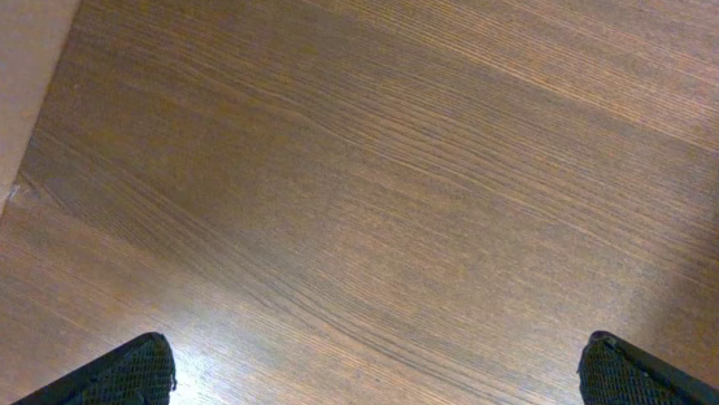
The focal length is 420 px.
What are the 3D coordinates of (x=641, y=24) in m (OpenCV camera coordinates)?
(0.238, -0.151, 0.340)

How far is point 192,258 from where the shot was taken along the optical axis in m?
0.41

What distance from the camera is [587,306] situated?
1.125 ft

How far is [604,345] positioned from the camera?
8.4 cm

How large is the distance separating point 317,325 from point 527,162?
0.23 meters

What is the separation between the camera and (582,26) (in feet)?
1.14

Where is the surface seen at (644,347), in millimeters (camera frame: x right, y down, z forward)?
(237, 120, 334)

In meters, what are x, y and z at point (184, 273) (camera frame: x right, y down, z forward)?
(-0.166, 0.067, 0.409)

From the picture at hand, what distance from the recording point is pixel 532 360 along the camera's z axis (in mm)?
350

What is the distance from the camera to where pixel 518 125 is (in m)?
0.36

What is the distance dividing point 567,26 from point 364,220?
0.797ft

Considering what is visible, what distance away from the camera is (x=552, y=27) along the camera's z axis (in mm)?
353

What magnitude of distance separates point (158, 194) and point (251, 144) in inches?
4.10

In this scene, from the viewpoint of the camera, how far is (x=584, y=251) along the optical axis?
34.4cm

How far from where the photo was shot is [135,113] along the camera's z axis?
0.42 meters

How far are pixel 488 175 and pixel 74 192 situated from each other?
0.40 m

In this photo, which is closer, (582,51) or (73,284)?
(582,51)

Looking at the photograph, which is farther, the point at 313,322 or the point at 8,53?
the point at 8,53

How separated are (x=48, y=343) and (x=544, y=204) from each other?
19.53 inches

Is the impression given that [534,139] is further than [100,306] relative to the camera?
No

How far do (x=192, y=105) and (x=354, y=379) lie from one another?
0.30m
